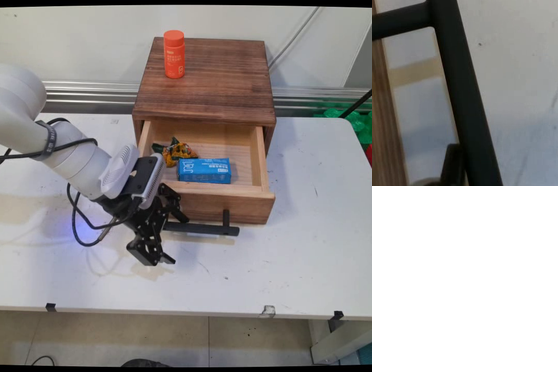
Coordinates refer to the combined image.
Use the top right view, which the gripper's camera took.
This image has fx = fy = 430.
Point x=531, y=98 is how far from point x=429, y=125 in centimeters? Roughly is fine. Answer in a sentence. -> I'd say 7 cm.
What's the z-distance of point x=529, y=91 from the camera in centimeters? Roughly is fine. Answer in a sentence. -> It's 27 cm away.
Give me the depth of point x=406, y=152. Answer in centimeters. Roughly is fine. Tell me briefly. -> About 27 cm.
Depth of point x=546, y=116 from the viewer in centimeters? Roughly is fine. Tell me briefly. -> 26 cm.
